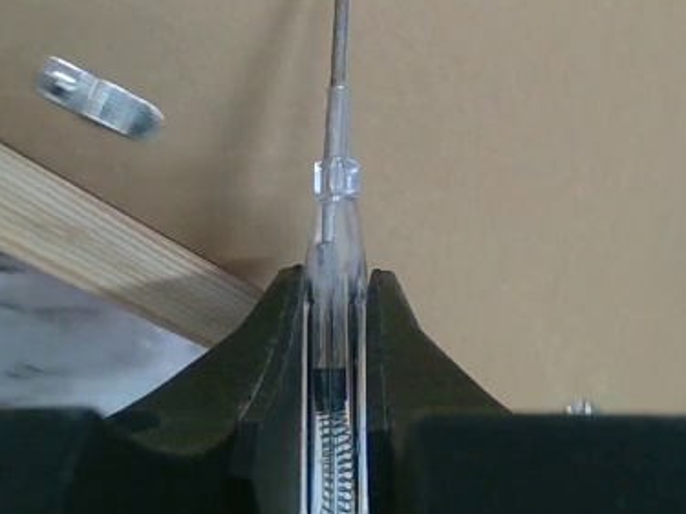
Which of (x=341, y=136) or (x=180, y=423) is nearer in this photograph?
(x=180, y=423)

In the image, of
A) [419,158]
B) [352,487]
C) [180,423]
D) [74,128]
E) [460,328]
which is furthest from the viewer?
[460,328]

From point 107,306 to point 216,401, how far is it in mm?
78

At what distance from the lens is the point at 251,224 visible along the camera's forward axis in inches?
6.39

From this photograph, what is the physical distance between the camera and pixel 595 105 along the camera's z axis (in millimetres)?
218

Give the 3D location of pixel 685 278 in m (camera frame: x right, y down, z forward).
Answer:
(0.132, 0.008, 0.273)

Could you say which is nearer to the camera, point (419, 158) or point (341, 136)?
point (341, 136)

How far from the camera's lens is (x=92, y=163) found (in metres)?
0.142

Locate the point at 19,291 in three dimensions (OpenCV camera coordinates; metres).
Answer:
(-0.063, 0.007, 0.142)

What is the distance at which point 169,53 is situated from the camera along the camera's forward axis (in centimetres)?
14.5

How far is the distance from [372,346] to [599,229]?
0.156 metres

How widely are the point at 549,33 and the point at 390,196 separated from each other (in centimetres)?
7.0

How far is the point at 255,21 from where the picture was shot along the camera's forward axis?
15.3 centimetres

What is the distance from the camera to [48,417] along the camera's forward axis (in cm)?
3.8

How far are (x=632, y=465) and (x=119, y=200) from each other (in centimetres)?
13.0

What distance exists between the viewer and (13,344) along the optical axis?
144 mm

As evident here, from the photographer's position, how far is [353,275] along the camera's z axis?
0.135m

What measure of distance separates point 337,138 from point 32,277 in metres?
0.068

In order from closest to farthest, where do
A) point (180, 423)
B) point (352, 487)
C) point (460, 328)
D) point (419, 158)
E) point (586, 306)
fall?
1. point (180, 423)
2. point (352, 487)
3. point (419, 158)
4. point (460, 328)
5. point (586, 306)

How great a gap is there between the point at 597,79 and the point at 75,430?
0.209 metres

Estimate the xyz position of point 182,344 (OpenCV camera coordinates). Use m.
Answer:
(-0.036, 0.019, 0.165)

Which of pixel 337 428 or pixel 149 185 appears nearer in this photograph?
pixel 337 428

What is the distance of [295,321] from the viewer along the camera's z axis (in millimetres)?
117
